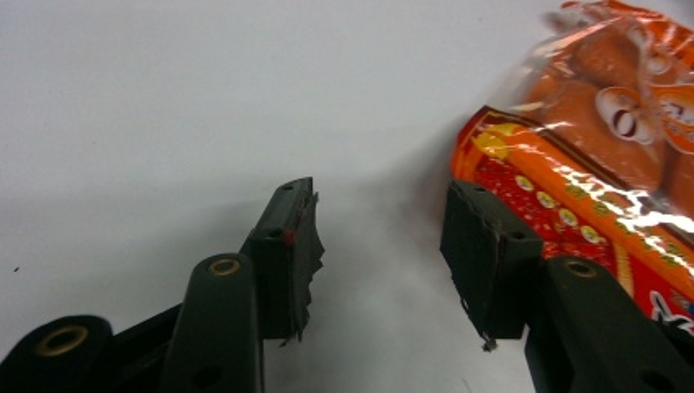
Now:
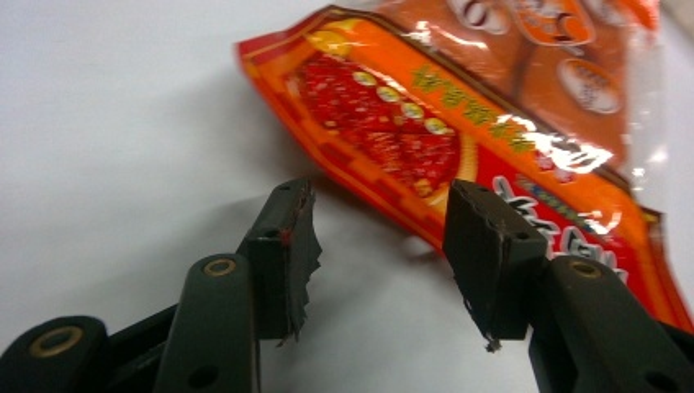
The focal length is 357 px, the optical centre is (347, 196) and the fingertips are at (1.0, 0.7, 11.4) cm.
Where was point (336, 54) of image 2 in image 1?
[497, 158]
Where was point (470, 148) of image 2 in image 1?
[624, 259]
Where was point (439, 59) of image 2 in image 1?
[592, 168]
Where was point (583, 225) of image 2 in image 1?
out of view
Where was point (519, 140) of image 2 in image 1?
[671, 253]
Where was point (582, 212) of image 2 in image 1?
out of view
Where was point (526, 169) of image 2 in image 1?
[680, 285]
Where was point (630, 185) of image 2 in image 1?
out of view
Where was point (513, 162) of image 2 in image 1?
[666, 277]
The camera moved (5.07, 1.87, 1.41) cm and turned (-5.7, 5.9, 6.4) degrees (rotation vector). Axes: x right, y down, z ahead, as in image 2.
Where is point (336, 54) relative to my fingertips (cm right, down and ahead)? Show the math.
Match in image 1: (497, 158)
Lens distortion: small
Without the rotation = (497, 158) rotated by (5.7, -5.9, -6.4) degrees = (451, 109)
Parallax in x = 451 - 336 = 115 px
Pixels from centre = 451 - 347 = 104 px
Depth = (focal length * move right - pixels from centre * move ahead) / parallax = (357 * 5.07 - 104 * 1.41) / 115 = (1809.99 - 146.64) / 115 = 1663.35 / 115 = 14.5 cm
Right of the camera = (x - centre x) * depth / focal length = (336 - 347) * 14.5 / 357 = -0.4 cm
Down from the camera = (y - centre y) * depth / focal length = (54 - 196) * 14.5 / 357 = -5.8 cm
Offset = (right, down, depth) - fingertips = (-0.4, -5.8, 14.5) - (1.0, 0.7, 11.4) = (-1.4, -6.5, 3.1) cm
Would the fingertips close on that exact spot? no
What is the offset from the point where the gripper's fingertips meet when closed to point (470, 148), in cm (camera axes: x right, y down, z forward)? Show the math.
Match in image 1: (624, 259)
Lens distortion: small
Without the rotation = (624, 259) rotated by (5.7, -5.9, -6.4) degrees = (570, 193)
Parallax in x = 570 - 470 = 100 px
Pixels from centre = 570 - 347 = 223 px
Depth = (focal length * move right - pixels from centre * move ahead) / parallax = (357 * 5.07 - 223 * 1.41) / 100 = (1809.99 - 314.43) / 100 = 1495.56 / 100 = 15.0 cm
Right of the camera = (x - centre x) * depth / focal length = (470 - 347) * 15.0 / 357 = 5.2 cm
Down from the camera = (y - centre y) * depth / focal length = (148 - 196) * 15.0 / 357 = -2.0 cm
Offset = (right, down, depth) - fingertips = (5.2, -2.0, 15.0) - (1.0, 0.7, 11.4) = (4.2, -2.7, 3.6) cm
Would the fingertips close on that exact spot? no
